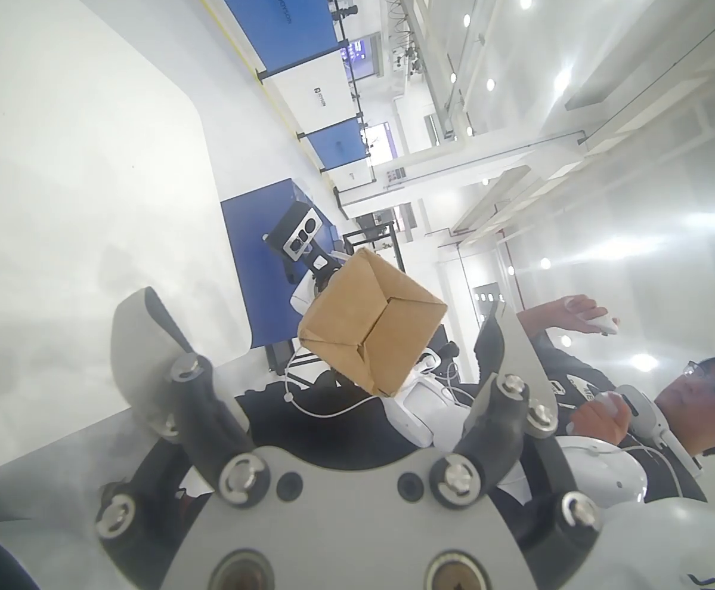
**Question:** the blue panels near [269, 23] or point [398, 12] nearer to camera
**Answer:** The blue panels near [269, 23]

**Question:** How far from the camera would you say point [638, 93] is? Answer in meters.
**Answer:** 3.927 m

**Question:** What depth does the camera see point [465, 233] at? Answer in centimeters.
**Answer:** 768.2 cm

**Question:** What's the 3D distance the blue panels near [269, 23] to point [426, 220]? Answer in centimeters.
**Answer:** 568.6 cm

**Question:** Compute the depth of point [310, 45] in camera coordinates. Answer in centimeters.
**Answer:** 305.1 cm

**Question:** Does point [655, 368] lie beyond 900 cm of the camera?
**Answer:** No

